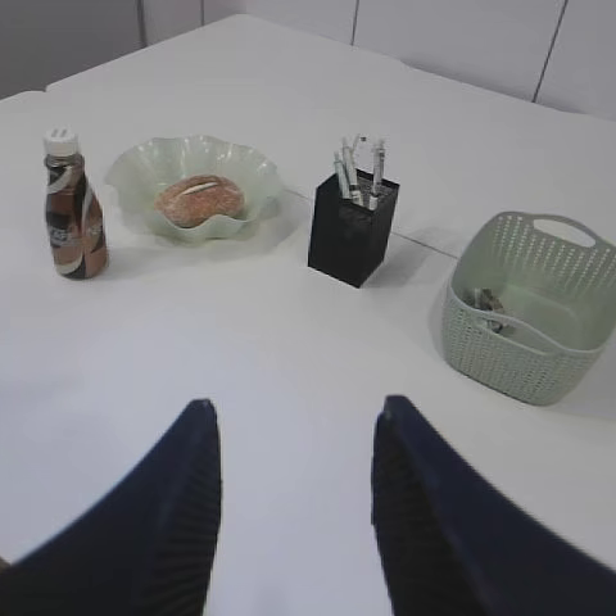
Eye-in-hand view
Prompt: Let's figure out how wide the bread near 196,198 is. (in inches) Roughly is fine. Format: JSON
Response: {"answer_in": 2}

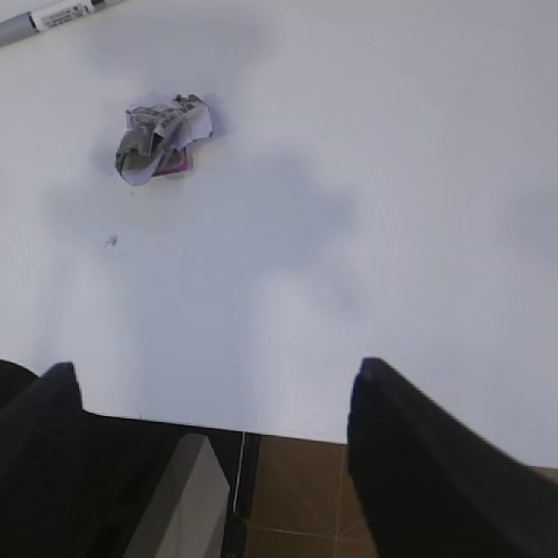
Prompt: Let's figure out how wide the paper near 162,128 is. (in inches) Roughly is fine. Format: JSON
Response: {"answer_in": 2}

